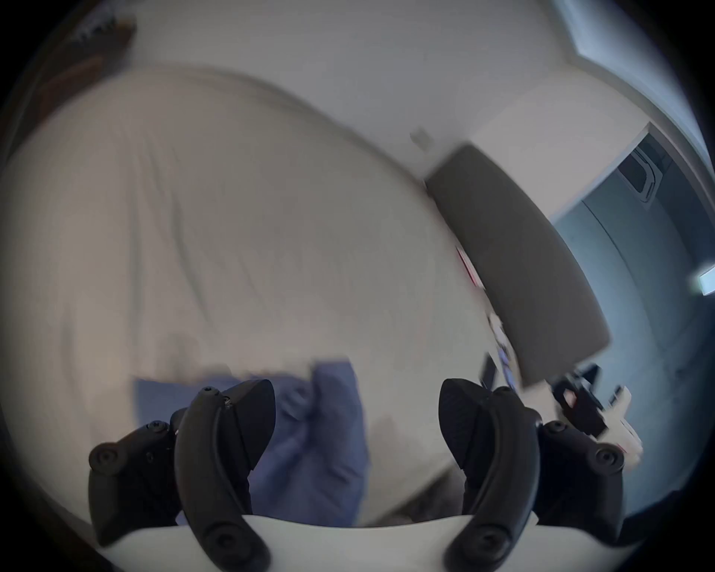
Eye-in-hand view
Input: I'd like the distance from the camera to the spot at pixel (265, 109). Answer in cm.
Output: approximately 57.7cm
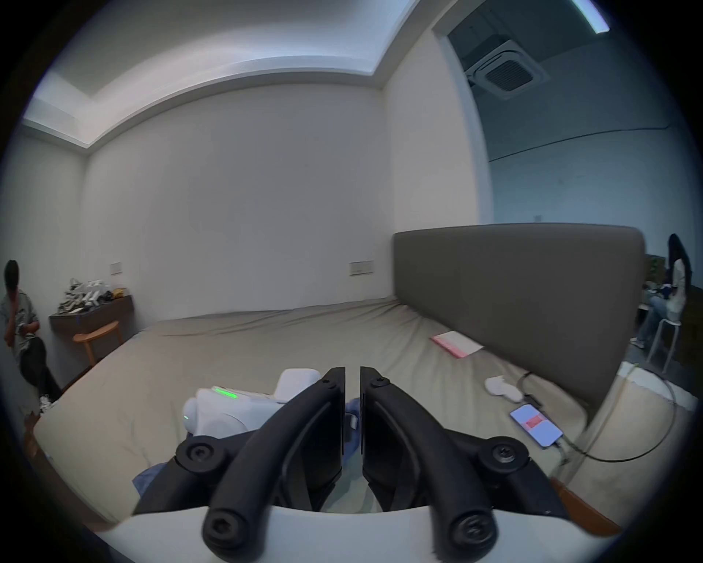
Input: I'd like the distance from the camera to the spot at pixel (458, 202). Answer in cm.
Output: approximately 86.9cm
